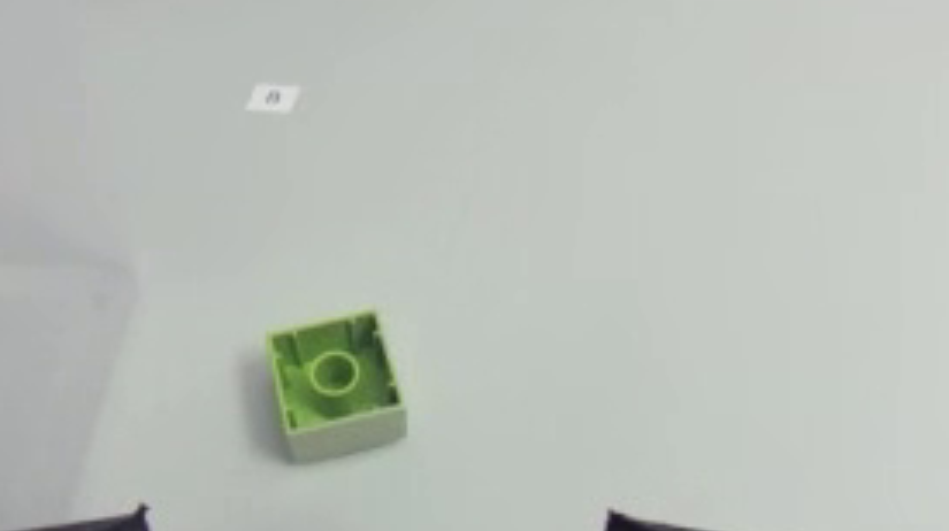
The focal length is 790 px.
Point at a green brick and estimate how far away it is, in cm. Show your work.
Pixel: (336, 391)
Edge pixels: (322, 321), (351, 453)
Size in the image = √((351 - 322)² + (453 - 321)²) = 135 px
Actual size ≈ 3.7 cm
Depth = focal length · actual size / size in the image = 790 · 3.7 / 135 = 21.7 cm
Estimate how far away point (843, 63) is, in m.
0.30
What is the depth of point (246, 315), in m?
0.24
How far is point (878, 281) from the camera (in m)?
0.24
